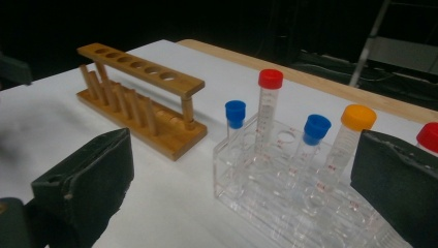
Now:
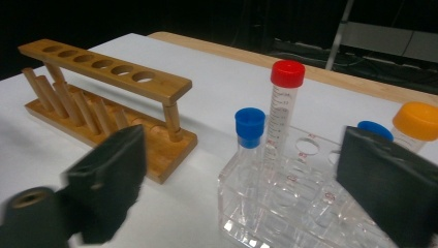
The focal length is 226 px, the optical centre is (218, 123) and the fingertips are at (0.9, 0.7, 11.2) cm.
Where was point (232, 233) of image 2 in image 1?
[223, 195]
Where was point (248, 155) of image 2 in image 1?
[236, 136]
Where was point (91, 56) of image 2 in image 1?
[130, 58]
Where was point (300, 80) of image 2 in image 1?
[279, 83]
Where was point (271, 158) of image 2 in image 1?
[258, 143]
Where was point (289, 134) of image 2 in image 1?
[274, 127]
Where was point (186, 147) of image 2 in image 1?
[197, 134]
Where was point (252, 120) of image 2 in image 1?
[237, 108]
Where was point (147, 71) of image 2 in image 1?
[171, 72]
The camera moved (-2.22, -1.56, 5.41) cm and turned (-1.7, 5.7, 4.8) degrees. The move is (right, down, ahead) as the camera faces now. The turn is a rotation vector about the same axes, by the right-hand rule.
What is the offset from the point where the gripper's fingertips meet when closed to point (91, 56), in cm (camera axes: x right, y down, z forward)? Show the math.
Same point in image 1: (130, 58)
Lens distortion: small
Corrected for the turn = (130, 58) rotated by (1.7, -5.7, -4.8) degrees = (96, 56)
Parallax in x = 96 - 91 = 5 px, too small to triangulate
Estimated depth ~ 26.2 cm
Right of the camera ~ -14.9 cm
Down from the camera ~ -7.9 cm
From the fingertips = (right, down, depth) - fingertips = (-14.9, -7.9, 26.2) - (0.9, 0.7, 11.2) = (-15.8, -8.6, 15.0) cm
Would closing now pinch that exact spot? no
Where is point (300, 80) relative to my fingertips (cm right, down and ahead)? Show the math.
Same point in image 1: (279, 83)
Lens distortion: small
Corrected for the turn = (279, 83) rotated by (1.7, -5.7, -4.8) degrees = (252, 73)
Parallax in x = 252 - 300 = -48 px
Pixels from centre = 252 - 218 = 34 px
Depth = (focal length * move right - pixels from centre * move ahead) / parallax = (226 * (-2.22) - 34 * 5.41) / (-48) = (-501.72 - 183.94) / (-48) = -685.66 / (-48) = 14.3 cm
Right of the camera = (x - centre x) * depth / focal length = (300 - 218) * 14.3 / 226 = 5.2 cm
Down from the camera = (y - centre y) * depth / focal length = (80 - 123) * 14.3 / 226 = -2.7 cm
From the fingertips = (right, down, depth) - fingertips = (5.2, -2.7, 14.3) - (0.9, 0.7, 11.2) = (4.3, -3.4, 3.1) cm
Would closing now pinch that exact spot? no
